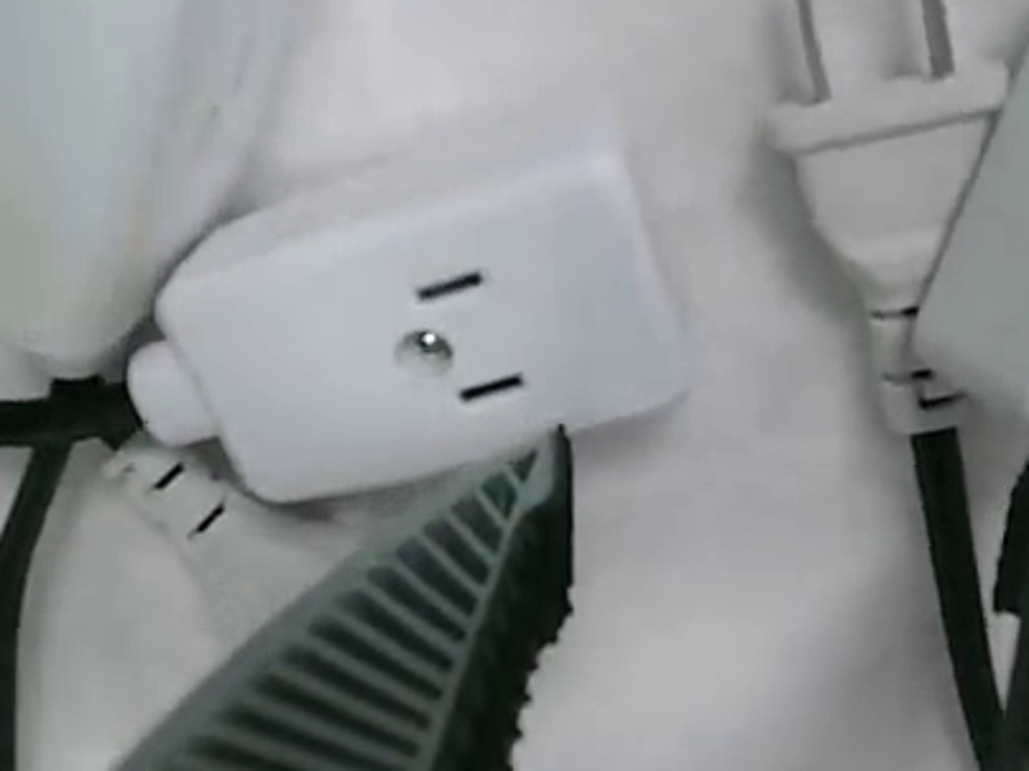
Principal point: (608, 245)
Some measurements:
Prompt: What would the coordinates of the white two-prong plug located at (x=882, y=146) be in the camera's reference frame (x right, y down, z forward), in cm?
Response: (2.6, -0.9, 11.1)

